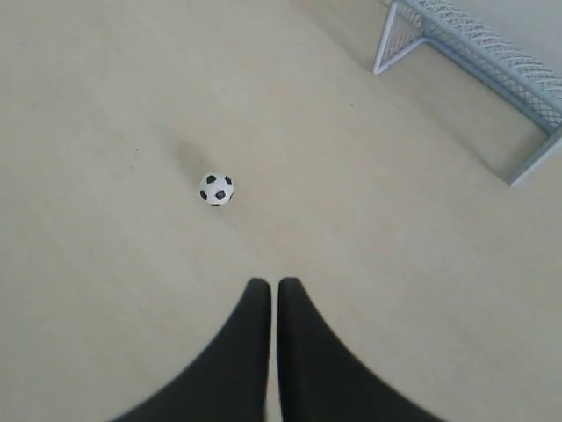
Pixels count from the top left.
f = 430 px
What's the range from the camera to the ball? -> It's roughly 0.424 m from the lens.
need to line the fingers up with the ball, which way, left or right? -> The ball? left.
